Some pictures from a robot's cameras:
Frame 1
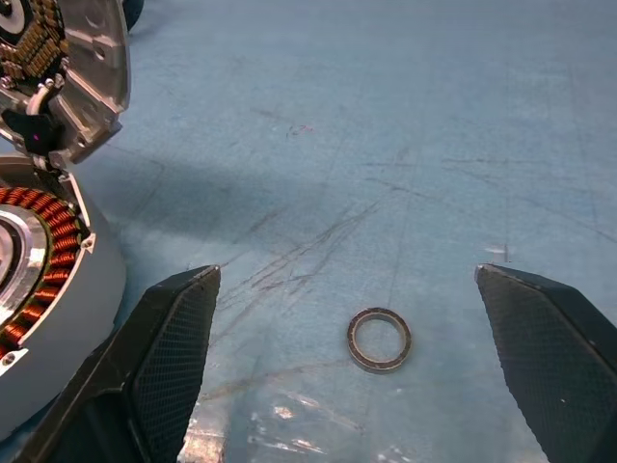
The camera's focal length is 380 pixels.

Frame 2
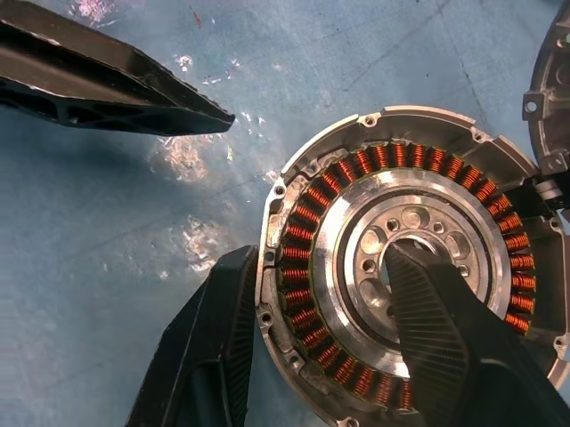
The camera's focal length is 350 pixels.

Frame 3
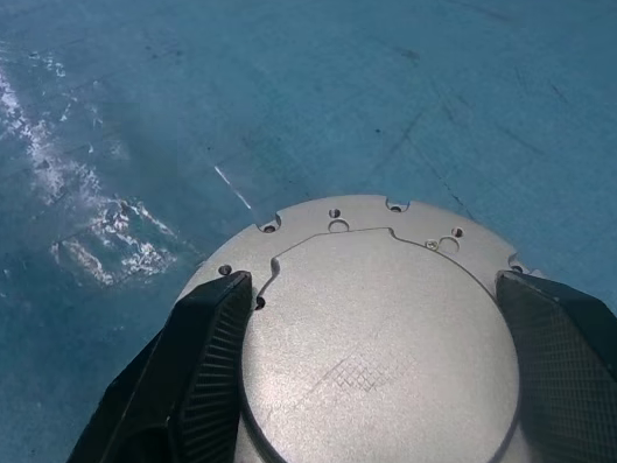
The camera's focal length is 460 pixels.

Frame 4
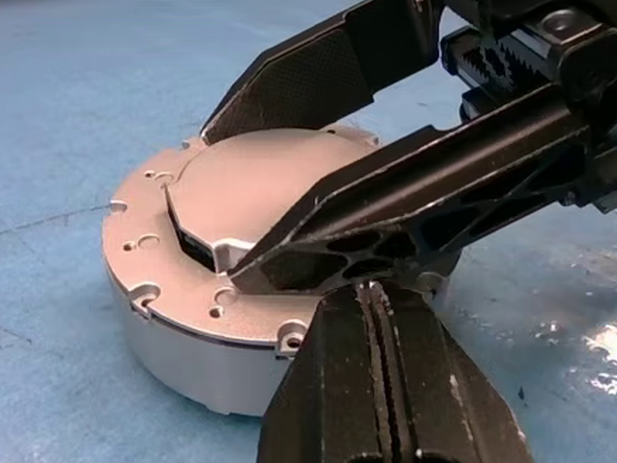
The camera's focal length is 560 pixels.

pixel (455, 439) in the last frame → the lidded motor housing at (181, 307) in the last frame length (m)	0.073
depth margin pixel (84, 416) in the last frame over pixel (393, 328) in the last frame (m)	0.057
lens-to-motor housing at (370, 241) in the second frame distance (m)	0.104
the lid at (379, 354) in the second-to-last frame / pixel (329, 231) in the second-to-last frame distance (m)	0.035
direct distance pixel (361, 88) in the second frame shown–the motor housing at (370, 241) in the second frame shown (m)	0.070
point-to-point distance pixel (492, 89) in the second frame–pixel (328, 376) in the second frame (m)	0.143
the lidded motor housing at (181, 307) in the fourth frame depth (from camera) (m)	0.119
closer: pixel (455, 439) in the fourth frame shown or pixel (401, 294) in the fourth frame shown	pixel (455, 439) in the fourth frame shown
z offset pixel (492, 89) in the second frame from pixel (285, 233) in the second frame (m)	0.055
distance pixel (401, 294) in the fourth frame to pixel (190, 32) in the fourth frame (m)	0.357
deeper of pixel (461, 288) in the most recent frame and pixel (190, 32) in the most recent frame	pixel (190, 32) in the most recent frame
